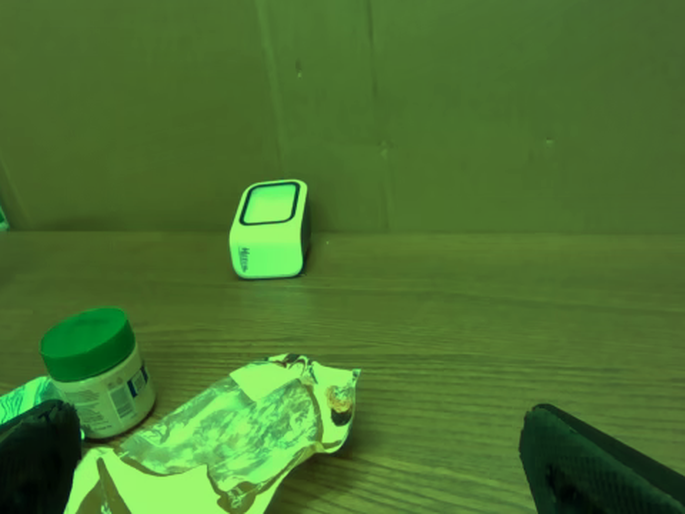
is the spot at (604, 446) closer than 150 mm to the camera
yes
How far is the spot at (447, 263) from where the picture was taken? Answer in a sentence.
I'd estimate 546 mm.
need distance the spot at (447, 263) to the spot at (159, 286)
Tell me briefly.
Looks like 360 mm.
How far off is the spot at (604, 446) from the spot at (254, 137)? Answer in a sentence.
The distance is about 636 mm.
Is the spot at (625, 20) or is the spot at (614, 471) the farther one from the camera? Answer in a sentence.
The more distant is the spot at (625, 20).
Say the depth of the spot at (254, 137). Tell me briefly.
Somewhere near 655 mm.
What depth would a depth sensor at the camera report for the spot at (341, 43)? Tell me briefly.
Estimated at 561 mm.
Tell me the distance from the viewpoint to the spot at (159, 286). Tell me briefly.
Maybe 582 mm.
